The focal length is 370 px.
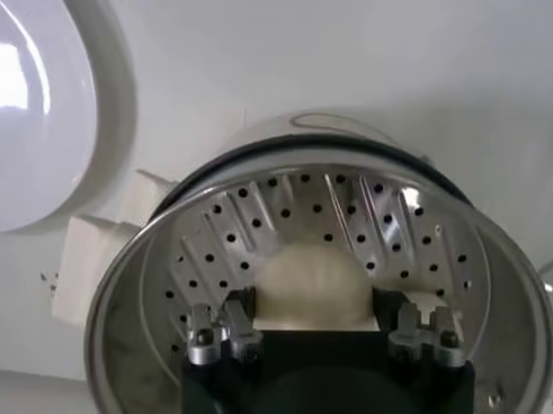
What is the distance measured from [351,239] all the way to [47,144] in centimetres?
32.6

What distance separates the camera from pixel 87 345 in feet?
0.761

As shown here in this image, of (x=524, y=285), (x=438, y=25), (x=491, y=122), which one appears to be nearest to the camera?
(x=524, y=285)

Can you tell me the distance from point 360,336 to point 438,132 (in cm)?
30.0

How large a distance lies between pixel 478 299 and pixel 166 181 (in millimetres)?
258

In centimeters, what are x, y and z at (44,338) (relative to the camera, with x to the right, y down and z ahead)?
(-30.5, 17.3, 50.4)

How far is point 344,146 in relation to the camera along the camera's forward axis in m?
0.232

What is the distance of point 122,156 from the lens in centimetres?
40.9

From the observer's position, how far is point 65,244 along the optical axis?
0.780 ft

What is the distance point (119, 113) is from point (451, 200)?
336 millimetres

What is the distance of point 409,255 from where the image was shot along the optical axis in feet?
0.907

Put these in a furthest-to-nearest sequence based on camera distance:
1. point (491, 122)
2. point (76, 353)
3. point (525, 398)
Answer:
1. point (76, 353)
2. point (491, 122)
3. point (525, 398)

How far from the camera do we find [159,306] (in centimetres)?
30.8

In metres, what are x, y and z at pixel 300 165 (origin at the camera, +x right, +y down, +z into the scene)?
(0.012, -0.021, 0.192)

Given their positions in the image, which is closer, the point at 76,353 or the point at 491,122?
the point at 491,122

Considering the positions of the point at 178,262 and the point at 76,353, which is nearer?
the point at 178,262

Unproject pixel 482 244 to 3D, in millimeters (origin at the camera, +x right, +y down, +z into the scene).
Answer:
(152, 28, 266)

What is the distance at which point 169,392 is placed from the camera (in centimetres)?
32.4

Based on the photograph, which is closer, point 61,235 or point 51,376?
point 61,235

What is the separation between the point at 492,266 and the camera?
0.267 metres

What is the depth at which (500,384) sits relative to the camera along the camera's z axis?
0.267 metres

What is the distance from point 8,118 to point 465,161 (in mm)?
481

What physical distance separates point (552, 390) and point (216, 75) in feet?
2.061
